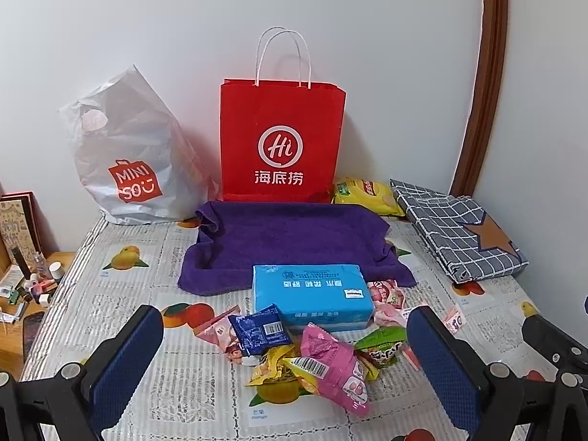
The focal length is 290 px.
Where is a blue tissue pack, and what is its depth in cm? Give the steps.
Pixel: (312, 296)
Edge pixels: (253, 299), (371, 297)
Apparent size = √((371 - 253)² + (299 - 297)²) = 118 px
Physical size ≈ 15.5 cm
Depth = focal length · physical size / apparent size = 290 · 15.5 / 118 = 38.1 cm
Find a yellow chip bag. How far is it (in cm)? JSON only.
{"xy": [367, 194], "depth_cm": 66.1}
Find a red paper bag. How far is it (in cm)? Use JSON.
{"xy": [284, 142], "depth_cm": 54.1}
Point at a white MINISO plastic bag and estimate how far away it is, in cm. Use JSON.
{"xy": [129, 161], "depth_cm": 46.1}
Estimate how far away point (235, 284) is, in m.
0.43
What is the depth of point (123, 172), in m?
0.49
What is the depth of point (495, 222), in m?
0.66
